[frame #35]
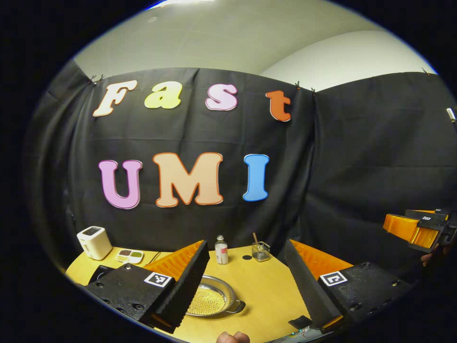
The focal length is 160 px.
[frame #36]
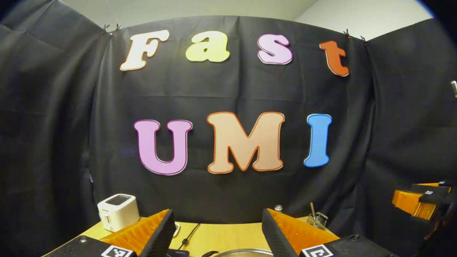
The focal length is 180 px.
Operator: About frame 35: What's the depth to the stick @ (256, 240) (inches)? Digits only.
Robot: 29.6
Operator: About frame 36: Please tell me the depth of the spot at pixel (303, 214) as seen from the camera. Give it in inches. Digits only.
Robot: 31.6
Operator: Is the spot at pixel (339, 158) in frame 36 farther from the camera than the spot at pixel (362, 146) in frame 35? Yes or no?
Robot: yes
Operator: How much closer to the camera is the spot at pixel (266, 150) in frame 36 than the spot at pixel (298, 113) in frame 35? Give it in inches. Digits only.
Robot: 4.8
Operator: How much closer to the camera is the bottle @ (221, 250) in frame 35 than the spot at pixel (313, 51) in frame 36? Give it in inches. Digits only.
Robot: 8.2
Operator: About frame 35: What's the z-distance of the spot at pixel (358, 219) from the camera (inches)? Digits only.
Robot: 23.1
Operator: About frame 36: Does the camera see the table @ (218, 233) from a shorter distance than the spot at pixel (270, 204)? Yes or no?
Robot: yes
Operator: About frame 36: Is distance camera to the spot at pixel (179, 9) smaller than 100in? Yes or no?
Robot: yes
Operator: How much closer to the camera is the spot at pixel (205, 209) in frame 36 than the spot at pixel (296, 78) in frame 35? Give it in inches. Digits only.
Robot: 17.5
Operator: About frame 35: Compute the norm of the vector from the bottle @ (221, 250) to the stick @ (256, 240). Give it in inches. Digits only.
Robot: 8.6
